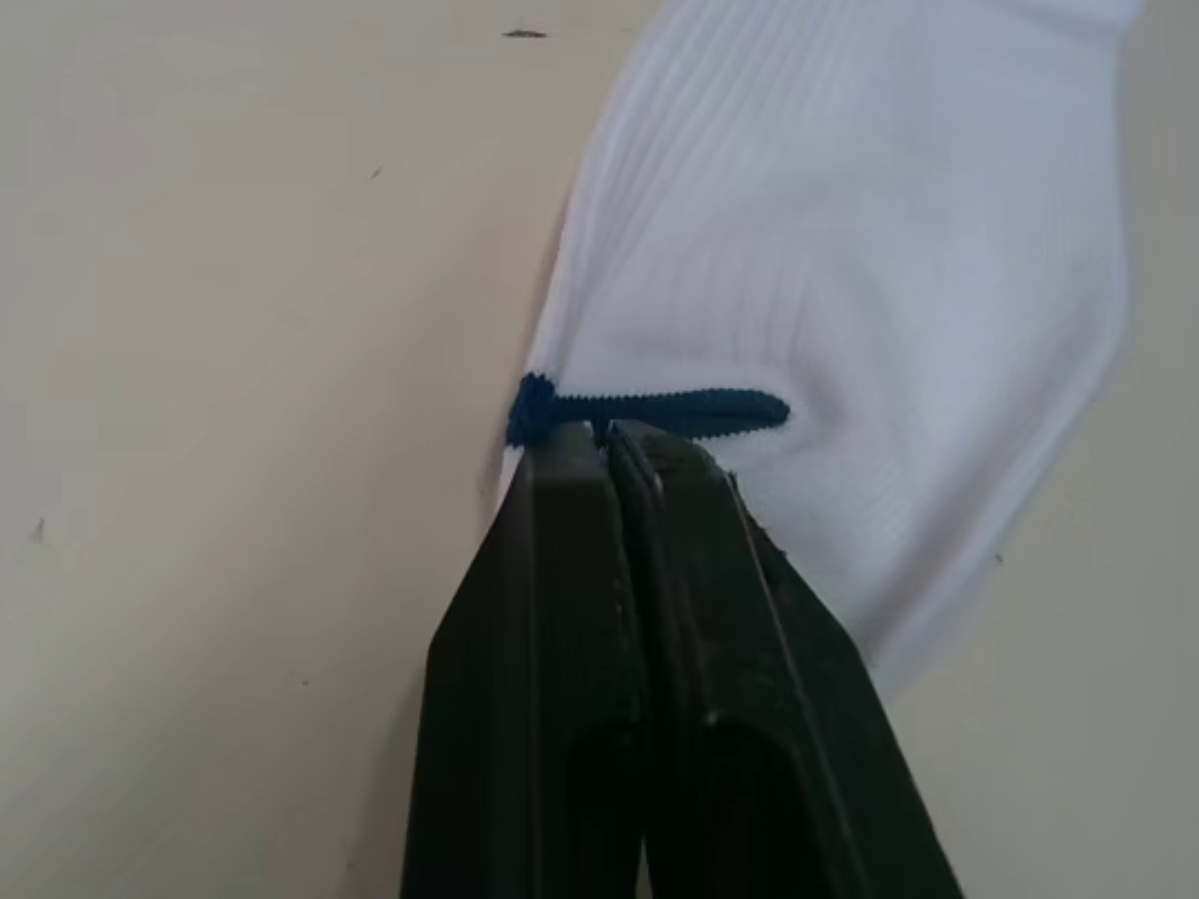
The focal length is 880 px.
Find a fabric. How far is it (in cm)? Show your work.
Pixel: (847, 200)
Endpoints: (592, 145), (1117, 338)
Size in pixels = √((1117 − 592)² + (338 − 145)²) = 559 px
Real size ≈ 7.5 cm
Distance from the camera = focal length × real size / size in pixels = 880 × 7.5 / 559 = 11.8 cm
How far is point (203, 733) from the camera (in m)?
0.080
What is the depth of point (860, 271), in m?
0.118
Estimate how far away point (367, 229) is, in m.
0.119
